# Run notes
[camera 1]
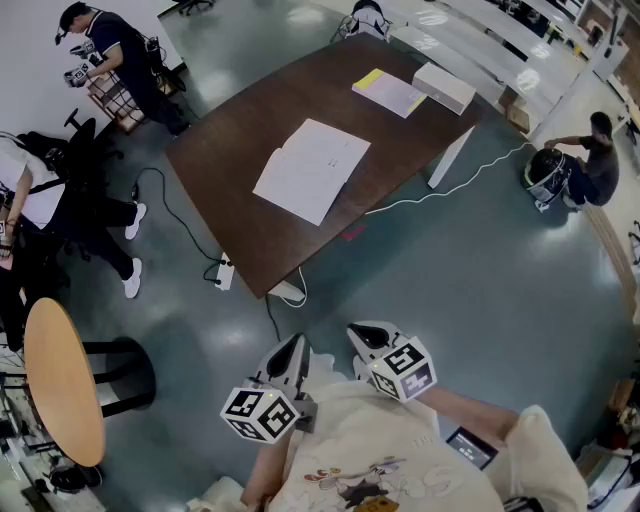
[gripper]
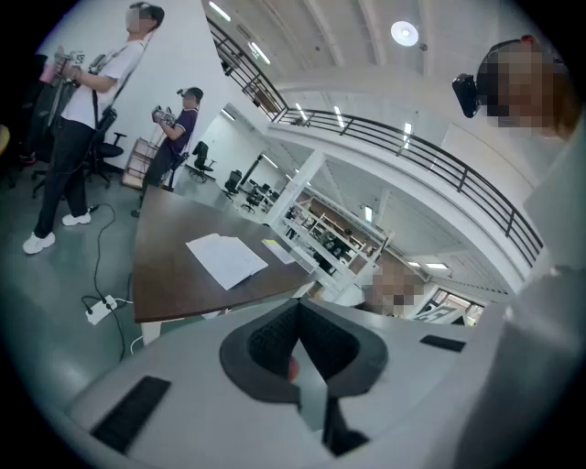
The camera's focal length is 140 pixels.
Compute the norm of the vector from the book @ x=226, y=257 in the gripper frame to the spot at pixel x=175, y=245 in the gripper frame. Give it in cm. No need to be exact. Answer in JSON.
{"answer_cm": 23}
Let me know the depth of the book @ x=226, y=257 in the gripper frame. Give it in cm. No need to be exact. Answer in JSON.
{"answer_cm": 60}
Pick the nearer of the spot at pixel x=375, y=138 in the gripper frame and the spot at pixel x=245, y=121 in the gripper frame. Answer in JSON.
{"answer": "spot at pixel x=375, y=138 in the gripper frame"}
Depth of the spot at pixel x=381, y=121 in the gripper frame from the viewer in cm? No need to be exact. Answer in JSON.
{"answer_cm": 204}
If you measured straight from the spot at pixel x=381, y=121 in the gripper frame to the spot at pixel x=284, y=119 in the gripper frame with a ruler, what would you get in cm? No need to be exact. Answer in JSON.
{"answer_cm": 300}
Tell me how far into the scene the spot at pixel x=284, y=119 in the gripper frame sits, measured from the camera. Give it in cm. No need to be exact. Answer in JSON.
{"answer_cm": 372}
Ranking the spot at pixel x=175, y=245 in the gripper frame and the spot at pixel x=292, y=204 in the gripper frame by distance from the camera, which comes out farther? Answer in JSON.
{"answer": "spot at pixel x=292, y=204 in the gripper frame"}
